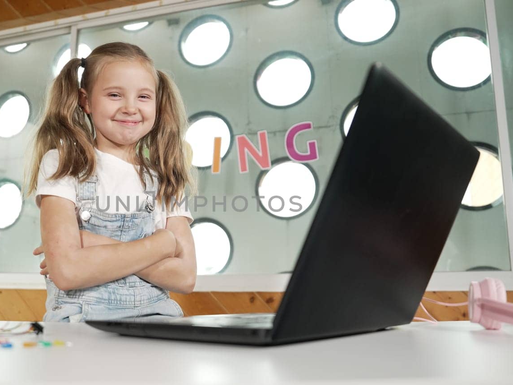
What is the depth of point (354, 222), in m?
0.371
